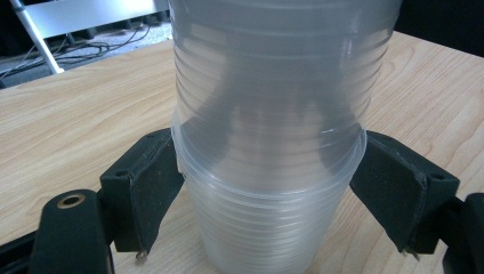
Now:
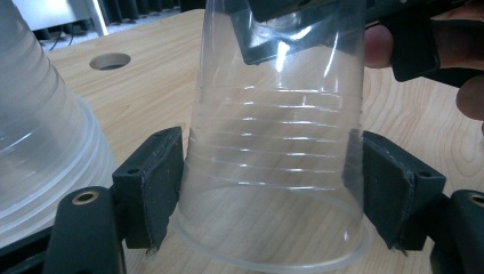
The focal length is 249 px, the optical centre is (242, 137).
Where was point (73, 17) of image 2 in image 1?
[154, 9]
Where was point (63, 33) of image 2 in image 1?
[142, 23]
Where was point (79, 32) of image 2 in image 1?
[154, 23]
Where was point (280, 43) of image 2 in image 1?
out of view
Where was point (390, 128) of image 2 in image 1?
out of view
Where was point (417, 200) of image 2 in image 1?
on the gripper
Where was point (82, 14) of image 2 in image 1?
[162, 6]
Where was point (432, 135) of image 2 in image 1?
out of view
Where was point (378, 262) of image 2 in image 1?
out of view
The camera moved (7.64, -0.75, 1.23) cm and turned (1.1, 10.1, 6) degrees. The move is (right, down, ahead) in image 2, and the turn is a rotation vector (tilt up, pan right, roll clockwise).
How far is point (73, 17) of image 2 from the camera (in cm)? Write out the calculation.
In image 1: (154, 9)
Lens distortion: small
Without the rotation = (154, 9) rotated by (-1.1, -10.1, -6) degrees = (88, 17)
Disparity in x = 88 − 73 = 15 px
Pixels from centre = 88 − 242 = -154 px
Depth = (focal length × move right − pixels from centre × move ahead) ÷ disparity = (249 × 7.64 − (-154) × 1.23) ÷ 15 = (1902.36 − (-189.42)) ÷ 15 = 2091.78 ÷ 15 = 139.5 cm
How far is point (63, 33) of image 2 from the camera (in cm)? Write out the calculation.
In image 1: (142, 23)
Lens distortion: small
Without the rotation = (142, 23) rotated by (-1.1, -10.1, -6) degrees = (75, 32)
Disparity in x = 75 − 63 = 12 px
Pixels from centre = 75 − 242 = -167 px
Depth = (focal length × move right − pixels from centre × move ahead) ÷ disparity = (249 × 7.64 − (-167) × 1.23) ÷ 12 = (1902.36 − (-205.41)) ÷ 12 = 2107.77 ÷ 12 = 175.6 cm
